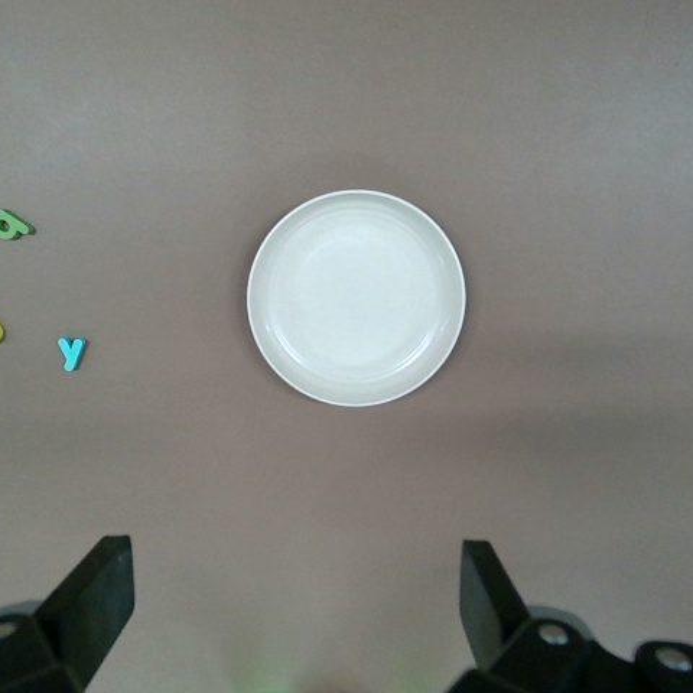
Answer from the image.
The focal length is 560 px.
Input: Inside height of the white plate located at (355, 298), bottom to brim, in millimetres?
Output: 20 millimeters
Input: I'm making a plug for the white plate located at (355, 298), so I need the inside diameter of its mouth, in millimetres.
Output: 188 millimeters
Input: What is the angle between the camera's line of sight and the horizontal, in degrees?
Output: 77 deg
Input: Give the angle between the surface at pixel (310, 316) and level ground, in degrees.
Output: 3 deg
